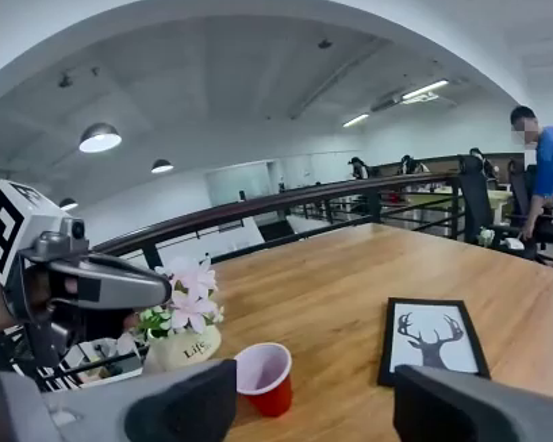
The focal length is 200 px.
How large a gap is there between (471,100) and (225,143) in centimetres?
642.7

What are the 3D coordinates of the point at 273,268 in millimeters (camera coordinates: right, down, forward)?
(-12, 163, 701)

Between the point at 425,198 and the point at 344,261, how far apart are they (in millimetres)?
2239

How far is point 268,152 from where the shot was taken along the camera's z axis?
6.147m

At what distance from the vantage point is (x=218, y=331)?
36.1cm

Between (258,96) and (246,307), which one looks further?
(258,96)

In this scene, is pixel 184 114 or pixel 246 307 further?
pixel 184 114

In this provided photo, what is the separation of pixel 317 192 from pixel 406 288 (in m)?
0.782

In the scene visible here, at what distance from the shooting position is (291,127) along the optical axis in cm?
620.8

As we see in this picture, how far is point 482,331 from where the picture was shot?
0.199 m

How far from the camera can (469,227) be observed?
120.9 centimetres

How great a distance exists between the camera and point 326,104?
18.533ft

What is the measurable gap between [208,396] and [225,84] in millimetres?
5150

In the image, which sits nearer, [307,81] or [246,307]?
[246,307]

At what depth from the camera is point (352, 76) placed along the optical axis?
415.3cm

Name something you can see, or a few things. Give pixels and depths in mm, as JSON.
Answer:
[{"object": "pale pot", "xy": [173, 348], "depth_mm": 283}]

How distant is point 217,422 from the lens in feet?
0.182

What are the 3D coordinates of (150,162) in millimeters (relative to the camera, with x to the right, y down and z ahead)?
(-3342, -1626, 5239)
